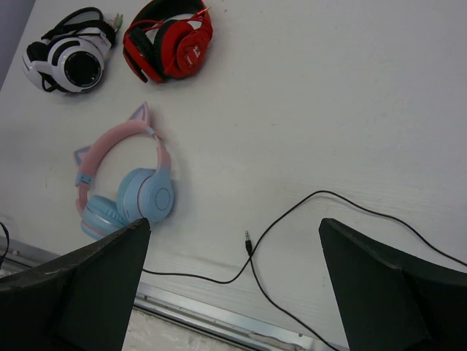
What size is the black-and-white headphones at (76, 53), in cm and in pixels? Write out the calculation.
True size ~ 18.2 cm
Endpoints: (35, 85), (112, 27)
Size in pixels = sqrt((112 - 35)**2 + (85 - 27)**2) = 96 px
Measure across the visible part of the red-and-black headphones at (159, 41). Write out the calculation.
True size ~ 13.9 cm
Endpoints: (123, 41), (209, 41)
Size in pixels = 209 - 123 = 86 px
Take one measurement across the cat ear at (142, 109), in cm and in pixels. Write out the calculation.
True size ~ 3.3 cm
Endpoints: (139, 120), (144, 102)
Size in pixels = sqrt((144 - 139)**2 + (120 - 102)**2) = 19 px
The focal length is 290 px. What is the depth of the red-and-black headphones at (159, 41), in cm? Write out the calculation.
Depth = focal length * true size / size in pixels = 290 * 13.9 / 86 = 46.9 cm
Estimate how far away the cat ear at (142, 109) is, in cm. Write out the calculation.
Depth = focal length * true size / size in pixels = 290 * 3.3 / 19 = 50.4 cm
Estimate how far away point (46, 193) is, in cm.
55.2
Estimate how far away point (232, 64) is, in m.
0.48
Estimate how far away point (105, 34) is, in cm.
55.2
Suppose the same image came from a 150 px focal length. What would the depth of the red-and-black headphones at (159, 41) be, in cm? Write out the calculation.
Depth = focal length * true size / size in pixels = 150 * 13.9 / 86 = 24.2 cm
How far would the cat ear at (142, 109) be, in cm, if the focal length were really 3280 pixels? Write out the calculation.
Depth = focal length * true size / size in pixels = 3280 * 3.3 / 19 = 569.7 cm
